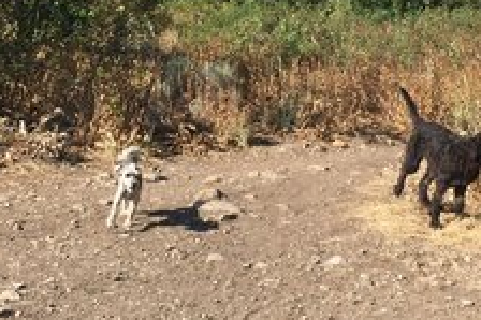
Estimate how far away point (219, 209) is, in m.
7.121
